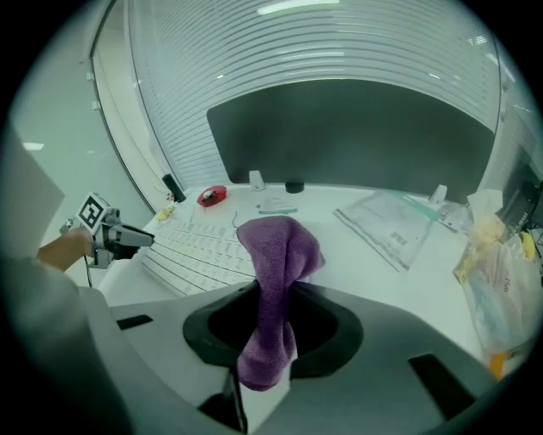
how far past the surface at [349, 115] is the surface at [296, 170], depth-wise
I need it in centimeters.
~12.9 cm

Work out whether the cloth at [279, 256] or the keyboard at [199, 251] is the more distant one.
the keyboard

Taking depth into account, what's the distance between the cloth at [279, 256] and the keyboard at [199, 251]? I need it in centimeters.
~16.0 cm

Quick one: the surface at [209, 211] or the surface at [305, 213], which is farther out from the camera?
the surface at [209, 211]

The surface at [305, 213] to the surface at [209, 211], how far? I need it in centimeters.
~26.6 cm

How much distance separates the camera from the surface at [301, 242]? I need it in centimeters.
~10.8 cm

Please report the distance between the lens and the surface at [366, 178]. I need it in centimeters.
~26.9 cm

